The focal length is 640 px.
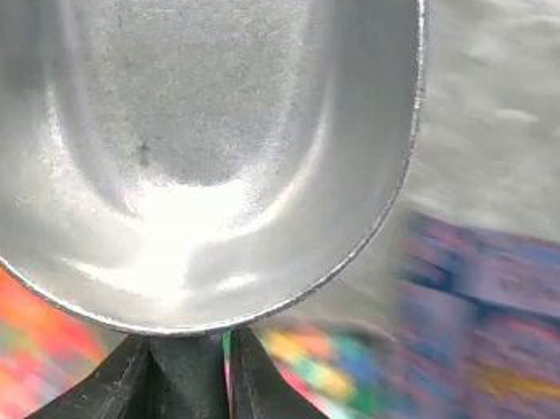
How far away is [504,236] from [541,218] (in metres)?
0.04

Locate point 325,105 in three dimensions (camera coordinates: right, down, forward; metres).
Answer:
(0.008, -0.019, 0.120)

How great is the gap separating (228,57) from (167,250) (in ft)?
0.13

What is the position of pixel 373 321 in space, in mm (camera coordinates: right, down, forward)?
(72, 88, 501)

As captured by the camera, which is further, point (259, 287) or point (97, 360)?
point (97, 360)

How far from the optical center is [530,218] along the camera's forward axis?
549 millimetres

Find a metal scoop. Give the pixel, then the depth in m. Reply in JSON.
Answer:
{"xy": [171, 87], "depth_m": 0.128}

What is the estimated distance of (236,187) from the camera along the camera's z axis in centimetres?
12.4

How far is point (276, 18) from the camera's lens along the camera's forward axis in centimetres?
12.4

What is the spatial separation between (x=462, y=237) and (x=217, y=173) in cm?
43.2

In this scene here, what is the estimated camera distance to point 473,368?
507 mm

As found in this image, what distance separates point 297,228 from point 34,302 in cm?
37.0

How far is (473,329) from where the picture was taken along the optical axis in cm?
51.4

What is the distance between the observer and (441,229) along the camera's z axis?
0.52 meters

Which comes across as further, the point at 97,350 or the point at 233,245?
the point at 97,350

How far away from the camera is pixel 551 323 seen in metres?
0.53

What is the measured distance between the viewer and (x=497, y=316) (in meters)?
0.52

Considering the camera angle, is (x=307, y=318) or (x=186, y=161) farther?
(x=307, y=318)
